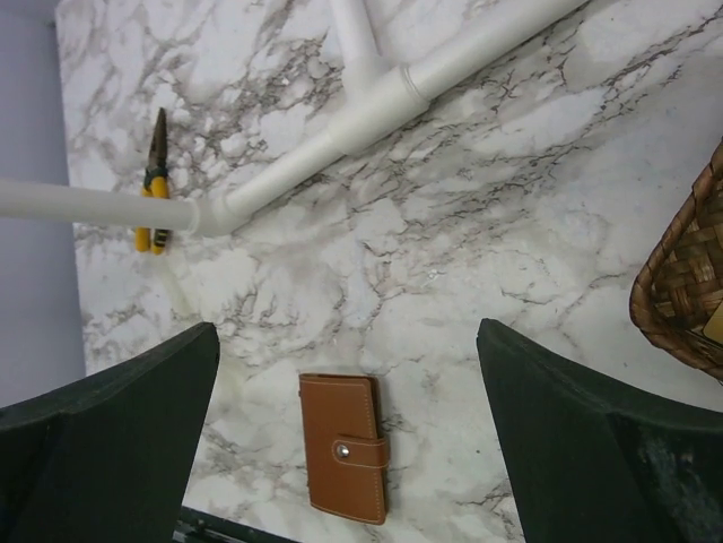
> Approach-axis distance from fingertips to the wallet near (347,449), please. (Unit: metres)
0.030 metres
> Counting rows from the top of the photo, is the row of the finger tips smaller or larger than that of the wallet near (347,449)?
smaller
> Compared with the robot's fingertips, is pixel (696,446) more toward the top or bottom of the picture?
bottom
